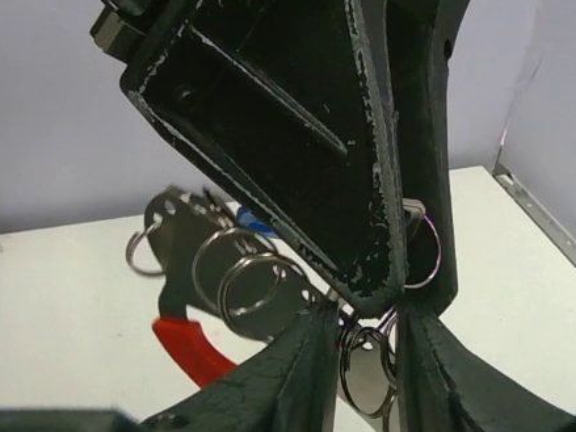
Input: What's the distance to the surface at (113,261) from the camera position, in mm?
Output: 704
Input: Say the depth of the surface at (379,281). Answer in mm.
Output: 122
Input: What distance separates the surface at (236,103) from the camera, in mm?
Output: 141
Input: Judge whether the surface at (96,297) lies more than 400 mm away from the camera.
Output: yes
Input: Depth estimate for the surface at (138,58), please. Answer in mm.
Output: 145
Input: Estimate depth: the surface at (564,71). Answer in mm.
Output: 724
